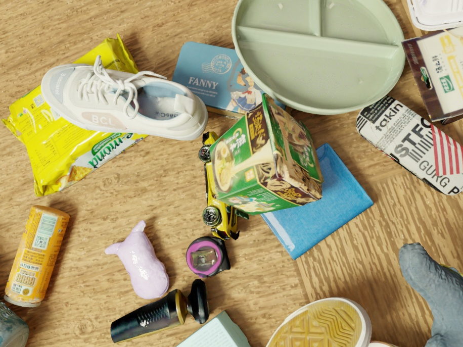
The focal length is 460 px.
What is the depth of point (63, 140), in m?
0.674
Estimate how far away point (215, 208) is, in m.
0.617
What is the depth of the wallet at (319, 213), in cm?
62.3
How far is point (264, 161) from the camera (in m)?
0.526
